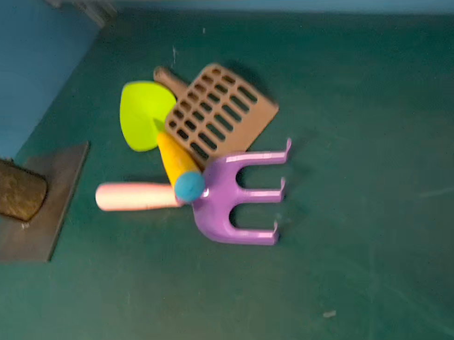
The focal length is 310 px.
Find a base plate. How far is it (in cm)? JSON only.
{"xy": [22, 242], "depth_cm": 38.5}
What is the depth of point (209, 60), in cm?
36.2
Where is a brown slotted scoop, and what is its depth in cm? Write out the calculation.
Location: (223, 112)
Edge pixels: (175, 140), (232, 71)
Apparent size = √((232 - 175)² + (140 - 71)²) = 89 px
True size ≈ 8.2 cm
Distance from the camera = focal length · true size / apparent size = 310 · 8.2 / 89 = 28.6 cm
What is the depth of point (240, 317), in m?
0.22
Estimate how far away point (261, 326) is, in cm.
21.2
